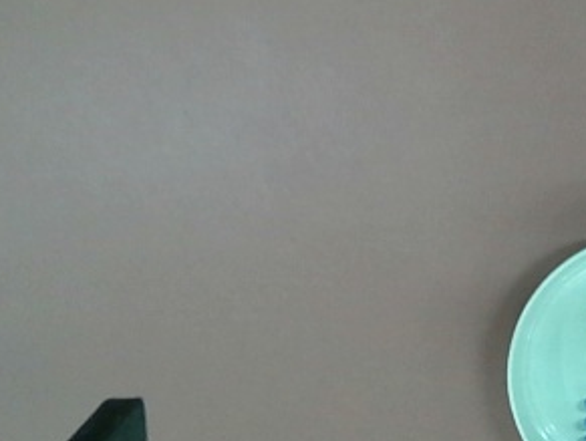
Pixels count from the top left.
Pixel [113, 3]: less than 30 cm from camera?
nope
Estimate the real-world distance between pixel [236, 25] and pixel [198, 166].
Around 10.9 cm, point to point.
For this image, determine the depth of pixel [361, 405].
Its depth is about 59.1 cm.
